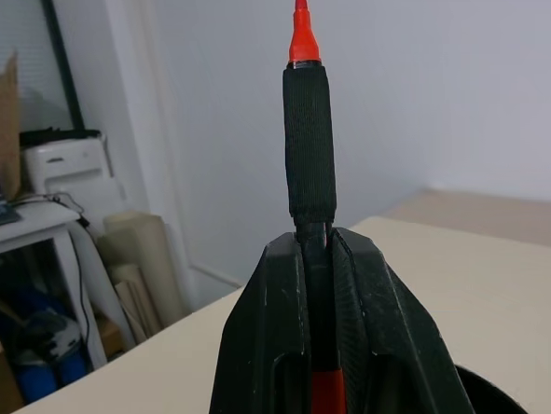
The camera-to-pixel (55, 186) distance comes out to 1.284 metres.
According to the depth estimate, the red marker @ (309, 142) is 0.096 metres from the camera.
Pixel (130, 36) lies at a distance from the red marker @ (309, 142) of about 1.277 metres.
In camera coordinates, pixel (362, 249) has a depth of 0.083 metres.
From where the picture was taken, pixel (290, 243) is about 0.097 metres away.
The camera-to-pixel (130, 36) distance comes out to 1.164 metres.
